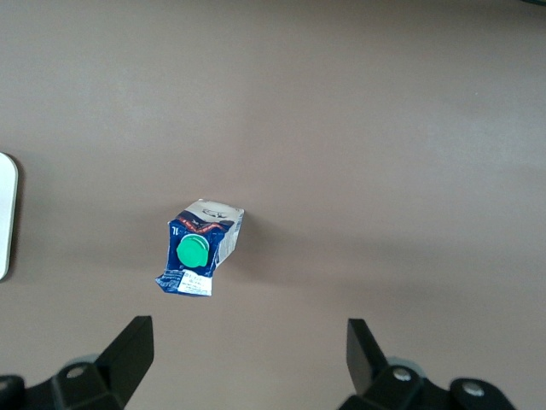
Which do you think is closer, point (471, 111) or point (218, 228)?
point (218, 228)

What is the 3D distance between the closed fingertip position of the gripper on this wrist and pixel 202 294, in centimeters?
20.1

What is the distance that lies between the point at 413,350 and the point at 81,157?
0.646 m

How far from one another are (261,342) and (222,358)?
75 millimetres

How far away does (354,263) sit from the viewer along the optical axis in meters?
0.551

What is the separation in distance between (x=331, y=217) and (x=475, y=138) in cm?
26.2

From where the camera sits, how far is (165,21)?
498mm

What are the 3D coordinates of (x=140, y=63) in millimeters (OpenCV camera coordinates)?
(-208, -220, 506)

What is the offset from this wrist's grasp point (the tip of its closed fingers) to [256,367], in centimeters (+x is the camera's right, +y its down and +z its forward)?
(-2.2, 22.4, 41.4)

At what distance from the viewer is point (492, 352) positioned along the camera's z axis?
0.575 m

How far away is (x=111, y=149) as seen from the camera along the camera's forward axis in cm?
52.3

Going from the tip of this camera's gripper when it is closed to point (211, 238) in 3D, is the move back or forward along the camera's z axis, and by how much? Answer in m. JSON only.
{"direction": "forward", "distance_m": 0.190}

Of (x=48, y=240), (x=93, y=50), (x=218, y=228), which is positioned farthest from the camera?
(x=48, y=240)

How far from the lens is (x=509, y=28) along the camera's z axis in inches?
19.75

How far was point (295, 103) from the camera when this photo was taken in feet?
1.690

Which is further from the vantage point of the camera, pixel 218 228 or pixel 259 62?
pixel 259 62

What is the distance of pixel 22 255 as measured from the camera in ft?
1.793

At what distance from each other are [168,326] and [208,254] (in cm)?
29.1

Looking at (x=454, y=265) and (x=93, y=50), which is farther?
(x=454, y=265)

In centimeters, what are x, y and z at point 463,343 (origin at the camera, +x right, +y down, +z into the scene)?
(33.0, 24.1, 57.3)

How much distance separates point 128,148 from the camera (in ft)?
1.717

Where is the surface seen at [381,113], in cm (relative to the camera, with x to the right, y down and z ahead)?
(16.8, -14.6, 51.8)

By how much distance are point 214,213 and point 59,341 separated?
38.0 centimetres

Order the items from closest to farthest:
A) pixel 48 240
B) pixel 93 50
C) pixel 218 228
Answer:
pixel 218 228 < pixel 93 50 < pixel 48 240

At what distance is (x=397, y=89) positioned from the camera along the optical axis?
1.683 feet

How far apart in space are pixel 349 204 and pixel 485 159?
0.232 metres

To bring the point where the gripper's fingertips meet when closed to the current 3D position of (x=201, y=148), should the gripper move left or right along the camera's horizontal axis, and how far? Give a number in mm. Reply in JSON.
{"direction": "left", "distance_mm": 105}
